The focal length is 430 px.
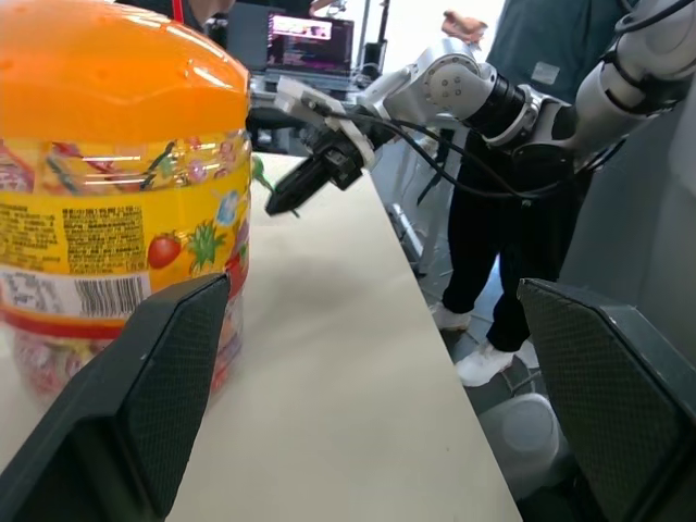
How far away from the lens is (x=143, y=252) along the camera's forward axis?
0.179 metres

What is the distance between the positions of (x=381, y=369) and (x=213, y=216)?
0.593ft

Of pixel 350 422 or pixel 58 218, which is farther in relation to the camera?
pixel 350 422

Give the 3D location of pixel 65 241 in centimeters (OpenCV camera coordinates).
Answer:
(-11.0, -0.8, 16.6)

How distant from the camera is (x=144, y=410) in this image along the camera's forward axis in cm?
6.1

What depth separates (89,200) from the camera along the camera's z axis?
161 millimetres

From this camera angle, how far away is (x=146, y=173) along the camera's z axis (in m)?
0.166

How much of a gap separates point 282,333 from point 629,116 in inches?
13.77

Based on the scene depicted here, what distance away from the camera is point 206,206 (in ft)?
0.619

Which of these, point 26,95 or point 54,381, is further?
point 54,381

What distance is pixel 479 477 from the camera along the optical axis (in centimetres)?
24.6

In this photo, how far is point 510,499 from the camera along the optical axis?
0.237 m

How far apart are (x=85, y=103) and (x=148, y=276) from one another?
7.2 cm

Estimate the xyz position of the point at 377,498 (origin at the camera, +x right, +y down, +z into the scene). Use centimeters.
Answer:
(1.6, 12.6, 22.7)

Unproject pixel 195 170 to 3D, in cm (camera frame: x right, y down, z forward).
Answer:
(-6.4, -3.9, 17.9)

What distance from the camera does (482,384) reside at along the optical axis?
1292 millimetres

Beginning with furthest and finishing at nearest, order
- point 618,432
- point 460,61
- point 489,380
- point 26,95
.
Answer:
point 489,380 > point 460,61 > point 26,95 > point 618,432

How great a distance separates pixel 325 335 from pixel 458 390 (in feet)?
0.358

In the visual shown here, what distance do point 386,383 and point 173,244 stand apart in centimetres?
18.5

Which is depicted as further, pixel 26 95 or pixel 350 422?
pixel 350 422

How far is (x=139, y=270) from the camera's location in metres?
0.182

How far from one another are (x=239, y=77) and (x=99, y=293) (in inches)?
4.42

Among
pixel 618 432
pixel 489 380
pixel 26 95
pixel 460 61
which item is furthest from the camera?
pixel 489 380
